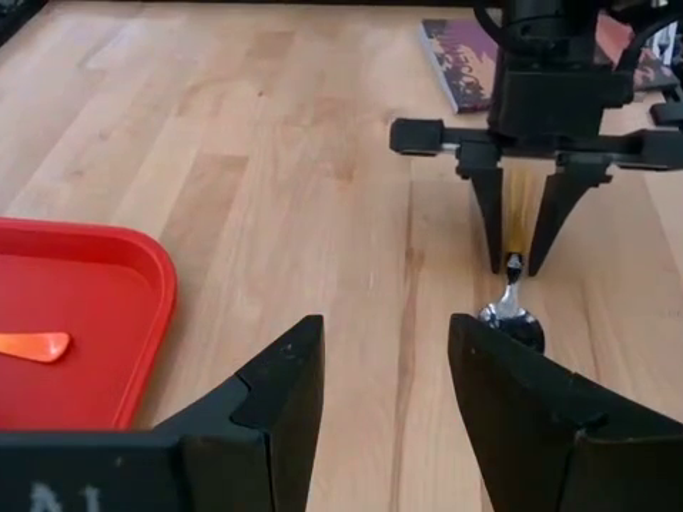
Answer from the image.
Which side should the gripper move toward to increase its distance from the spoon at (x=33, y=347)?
Right

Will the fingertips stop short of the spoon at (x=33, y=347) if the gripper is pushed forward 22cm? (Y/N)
N

